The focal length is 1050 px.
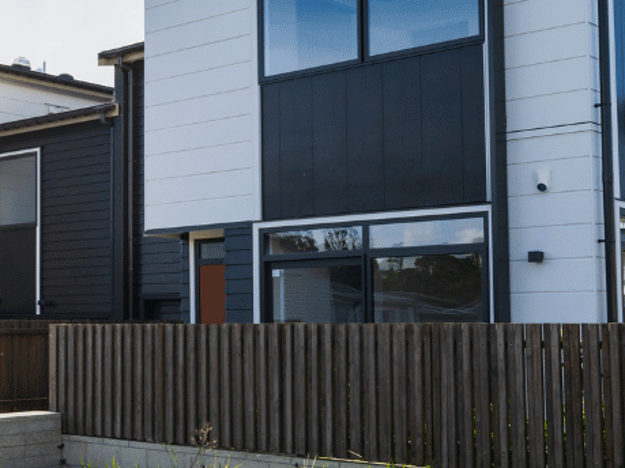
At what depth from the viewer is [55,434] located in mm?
9864

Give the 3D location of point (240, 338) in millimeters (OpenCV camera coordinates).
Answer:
(-615, 887, 8947)

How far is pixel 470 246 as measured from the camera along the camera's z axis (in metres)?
9.80

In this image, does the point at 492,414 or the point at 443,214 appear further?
the point at 443,214

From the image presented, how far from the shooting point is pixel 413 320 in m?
10.00

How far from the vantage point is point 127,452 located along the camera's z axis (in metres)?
9.37

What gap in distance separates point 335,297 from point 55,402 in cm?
296

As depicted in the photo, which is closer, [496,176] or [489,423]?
[489,423]

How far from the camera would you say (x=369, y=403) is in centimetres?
806

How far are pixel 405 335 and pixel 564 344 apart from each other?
1.18 metres

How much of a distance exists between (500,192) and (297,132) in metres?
2.30

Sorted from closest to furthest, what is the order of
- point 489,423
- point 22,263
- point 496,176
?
point 489,423, point 496,176, point 22,263

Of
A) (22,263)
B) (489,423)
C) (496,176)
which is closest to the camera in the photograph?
(489,423)

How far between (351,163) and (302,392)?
291 centimetres

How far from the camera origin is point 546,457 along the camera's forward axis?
23.8 ft

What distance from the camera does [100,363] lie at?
981 cm

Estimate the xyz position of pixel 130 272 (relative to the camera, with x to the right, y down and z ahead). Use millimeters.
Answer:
(-2773, 595, 15831)

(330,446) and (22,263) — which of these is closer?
(330,446)

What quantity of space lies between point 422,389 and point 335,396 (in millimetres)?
772

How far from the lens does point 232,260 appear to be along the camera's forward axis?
11418 mm

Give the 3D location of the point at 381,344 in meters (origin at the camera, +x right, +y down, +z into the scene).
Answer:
(0.50, 0.84, 8.10)

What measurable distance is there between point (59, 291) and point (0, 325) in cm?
624

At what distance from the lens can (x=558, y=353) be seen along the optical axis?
7296mm
